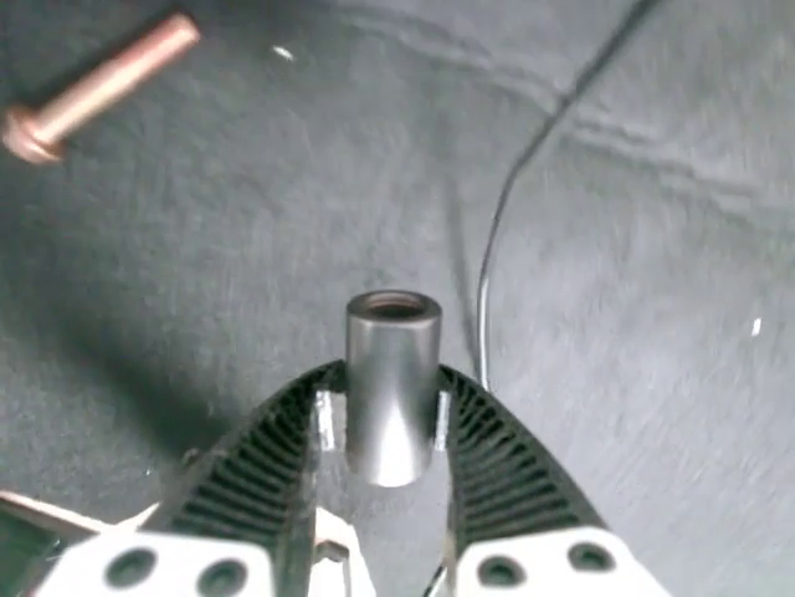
Query: What gripper opening do I need for the sleeve near (393, 391)? I need it in cm.
Result: 1.8
Query: How far back from the lens is the loose bolt near (96, 83)? I need it in cm.
Result: 20.9
Query: Please, the length of the sleeve near (393, 391)? I need it in cm.
Result: 4.0
Query: How far does the camera sit from the black cloth near (672, 249)? I need it in cm.
Result: 23.6
